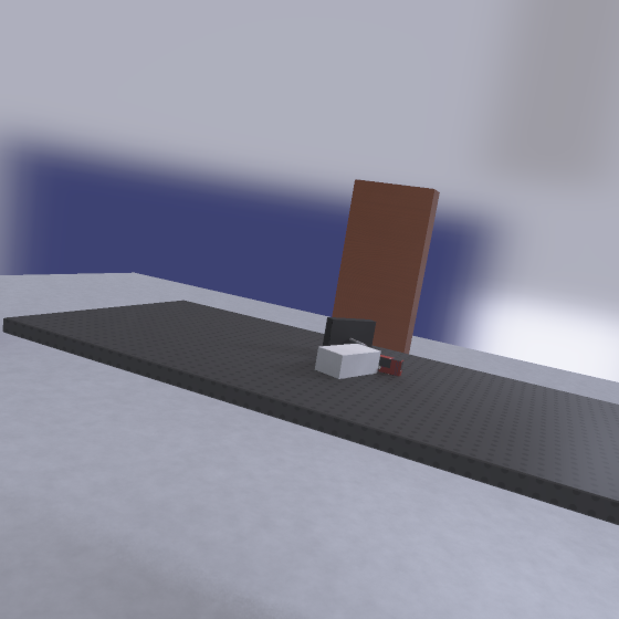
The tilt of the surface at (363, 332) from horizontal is 90°.
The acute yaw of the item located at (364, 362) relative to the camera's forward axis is 41°.
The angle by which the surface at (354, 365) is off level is 90°.
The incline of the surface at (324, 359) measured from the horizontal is 90°.
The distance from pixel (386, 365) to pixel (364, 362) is 2.9 in.
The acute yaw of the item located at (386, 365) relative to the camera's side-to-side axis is 22°.
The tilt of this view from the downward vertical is 81°.
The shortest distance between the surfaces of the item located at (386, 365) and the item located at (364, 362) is 0.4 in.
